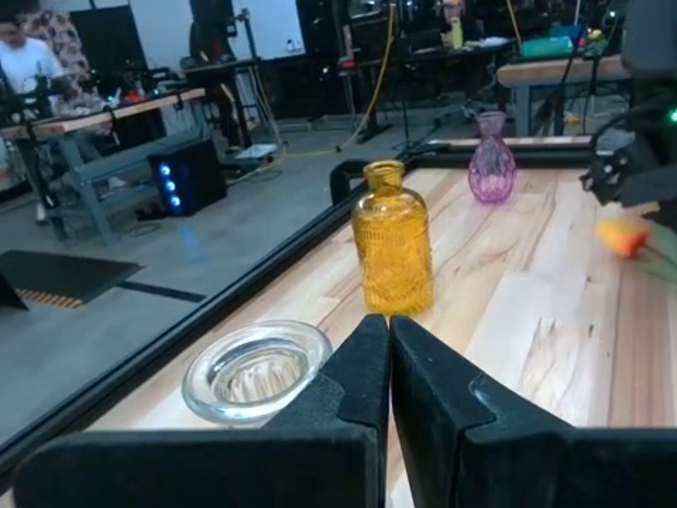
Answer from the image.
**Question:** distance camera the surface at 287,168
Use m. Round it.
**Answer:** The surface at 287,168 sits about 4.4 meters away.

**Question:** How far into the scene is the surface at 74,378, counting from the camera? Use m. Round it.
**Answer:** It's about 1.9 meters away.

**Question:** What's the spatial distance between the surface at 287,168 and the surface at 167,295? Use m. Round it.
**Answer:** Approximately 2.2 meters.

**Question:** I'd like the distance from the camera to the surface at 219,78. Use m. Round it.
**Answer:** Close to 4.0 meters.

**Question:** Judge whether the surface at 522,92 lies more than 0.9 meters away from the camera.
**Answer:** Yes

**Question:** Depth reading at the surface at 186,220? Use m. Round it.
**Answer:** That's 3.5 meters.

**Question:** Estimate how far from the lens the surface at 167,295 is. Use m. Round it.
**Answer:** Estimated at 2.4 meters.

**Question:** Could you estimate how far the surface at 536,105 is from the camera? Use m. Round it.
**Answer:** I'd say 2.3 meters.

